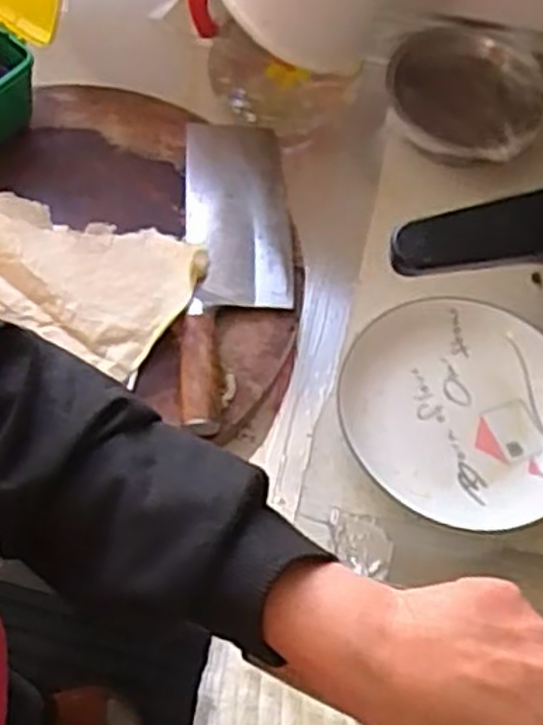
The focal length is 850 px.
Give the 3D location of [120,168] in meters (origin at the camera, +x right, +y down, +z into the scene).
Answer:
(-0.141, -0.179, 0.777)

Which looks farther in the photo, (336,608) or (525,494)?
(525,494)

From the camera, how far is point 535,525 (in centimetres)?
71.1

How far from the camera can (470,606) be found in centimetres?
36.4

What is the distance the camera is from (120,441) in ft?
1.192

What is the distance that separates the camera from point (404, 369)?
0.752m

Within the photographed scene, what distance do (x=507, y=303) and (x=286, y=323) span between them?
19.6 cm

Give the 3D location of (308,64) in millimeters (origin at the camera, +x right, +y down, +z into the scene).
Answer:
(29, -253, 735)

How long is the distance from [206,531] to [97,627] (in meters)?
1.138

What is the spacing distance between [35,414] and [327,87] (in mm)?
612

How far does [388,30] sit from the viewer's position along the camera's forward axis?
90.8 centimetres

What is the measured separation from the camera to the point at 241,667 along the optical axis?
628mm

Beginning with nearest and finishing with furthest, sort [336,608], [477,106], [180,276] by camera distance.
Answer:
1. [336,608]
2. [180,276]
3. [477,106]

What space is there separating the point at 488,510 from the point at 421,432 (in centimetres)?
8.1

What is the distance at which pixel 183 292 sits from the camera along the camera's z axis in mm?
707

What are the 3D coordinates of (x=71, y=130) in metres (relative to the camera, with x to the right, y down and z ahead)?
(-0.189, -0.218, 0.787)

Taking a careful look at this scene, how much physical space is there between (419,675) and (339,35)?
1.775 ft

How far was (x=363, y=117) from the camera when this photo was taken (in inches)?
33.90

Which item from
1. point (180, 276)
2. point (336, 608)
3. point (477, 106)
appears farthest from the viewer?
point (477, 106)

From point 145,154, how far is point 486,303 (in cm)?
33.4

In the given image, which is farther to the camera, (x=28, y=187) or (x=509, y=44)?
(x=509, y=44)

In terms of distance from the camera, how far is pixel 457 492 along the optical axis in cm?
71.1

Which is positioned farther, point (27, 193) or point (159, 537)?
point (27, 193)
